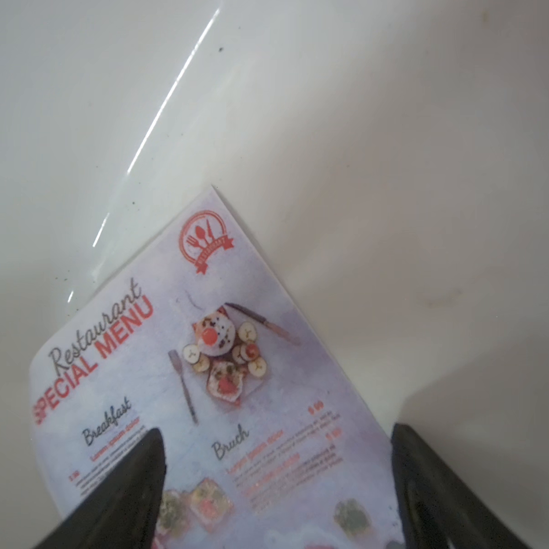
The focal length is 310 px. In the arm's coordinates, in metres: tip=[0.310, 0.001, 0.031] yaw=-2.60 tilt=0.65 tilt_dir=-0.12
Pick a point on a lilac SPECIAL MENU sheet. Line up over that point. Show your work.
Lilac SPECIAL MENU sheet: at (220, 379)
Going straight down, the gripper lands at: (300, 427)
Offset right in the picture ~ -0.029 m
Offset up in the picture ~ 0.012 m
Picture right, in the arm's axes = (cos(yaw), sin(yaw)) = (cos(-2.60), sin(-2.60)) = (-0.857, -0.516)
Picture up, in the arm's axes = (-sin(yaw), cos(yaw)) = (0.516, -0.857)
Move = offset right * picture right + offset up * picture up = -0.029 * (-0.857, -0.516) + 0.012 * (0.516, -0.857) = (0.031, 0.005) m
Target = tip + move = (0.310, 0.001) + (0.031, 0.005) = (0.341, 0.006) m
Distance to move = sqrt(0.031**2 + 0.005**2) = 0.031 m
Lined up before moving (within 0.02 m)? 0.031 >= 0.02, so no
